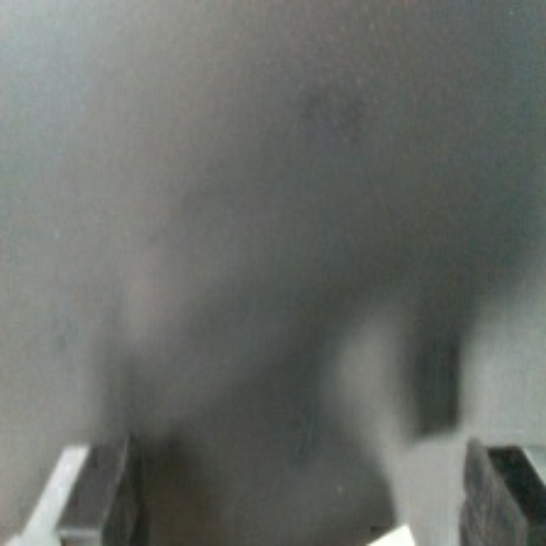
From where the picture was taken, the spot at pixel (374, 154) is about 3 in away.
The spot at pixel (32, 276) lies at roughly 3 in from the camera.
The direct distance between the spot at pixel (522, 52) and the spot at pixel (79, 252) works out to 4 in.
